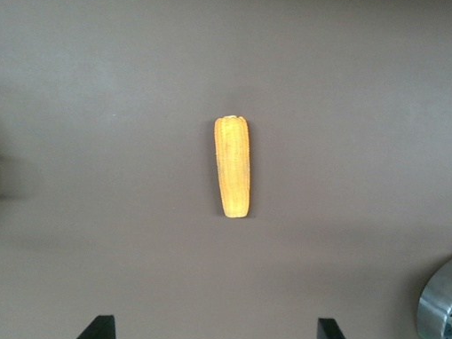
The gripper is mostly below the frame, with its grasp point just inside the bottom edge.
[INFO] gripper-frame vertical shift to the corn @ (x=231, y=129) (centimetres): up 12
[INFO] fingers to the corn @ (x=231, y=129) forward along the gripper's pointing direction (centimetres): 35
